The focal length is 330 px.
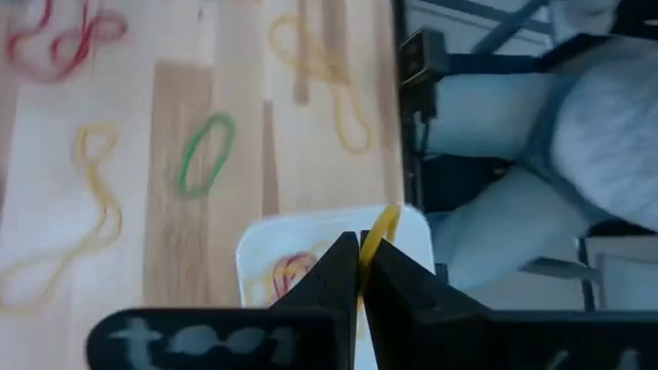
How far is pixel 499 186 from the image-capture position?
716 mm

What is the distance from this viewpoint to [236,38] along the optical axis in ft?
0.994

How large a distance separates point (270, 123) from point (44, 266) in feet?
0.648

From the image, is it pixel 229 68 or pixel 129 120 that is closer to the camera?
pixel 129 120

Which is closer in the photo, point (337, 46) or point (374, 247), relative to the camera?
point (374, 247)

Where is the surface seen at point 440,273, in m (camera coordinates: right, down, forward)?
(0.110, 0.086, 0.335)

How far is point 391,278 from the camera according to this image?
0.073m

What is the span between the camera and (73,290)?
233mm

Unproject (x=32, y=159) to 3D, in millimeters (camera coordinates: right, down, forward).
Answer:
(-214, -21, 236)

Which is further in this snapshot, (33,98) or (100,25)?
(100,25)

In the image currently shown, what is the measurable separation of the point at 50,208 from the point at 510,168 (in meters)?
0.810

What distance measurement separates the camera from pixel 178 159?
0.886ft

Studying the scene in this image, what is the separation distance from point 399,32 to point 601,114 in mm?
491

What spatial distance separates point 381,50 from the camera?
0.357 meters

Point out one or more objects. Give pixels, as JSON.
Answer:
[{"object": "yellow band", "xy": [382, 228]}, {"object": "bin", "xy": [257, 252]}]

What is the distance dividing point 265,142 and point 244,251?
0.119m

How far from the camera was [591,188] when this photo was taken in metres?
0.635

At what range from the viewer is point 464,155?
0.742 metres
